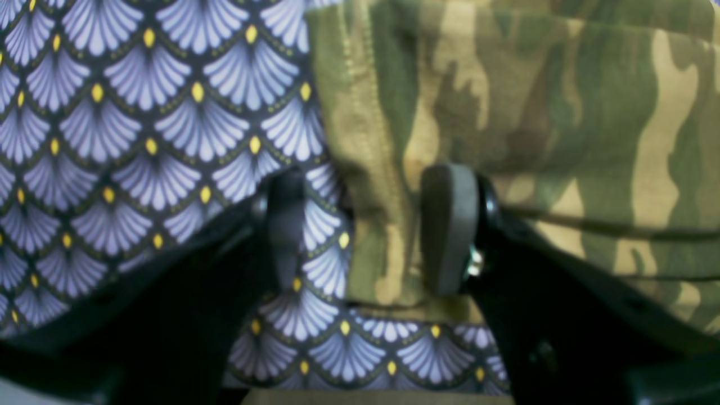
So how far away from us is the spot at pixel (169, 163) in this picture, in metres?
Roughly 0.119 m
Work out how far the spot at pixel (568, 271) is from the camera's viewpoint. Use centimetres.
Roughly 6.3 cm
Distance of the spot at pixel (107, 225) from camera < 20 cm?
Yes
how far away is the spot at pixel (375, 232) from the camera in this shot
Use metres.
Roughly 0.111 m
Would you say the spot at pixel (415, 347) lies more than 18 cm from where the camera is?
No
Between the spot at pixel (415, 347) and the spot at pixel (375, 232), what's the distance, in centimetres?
Roughly 5.9 cm
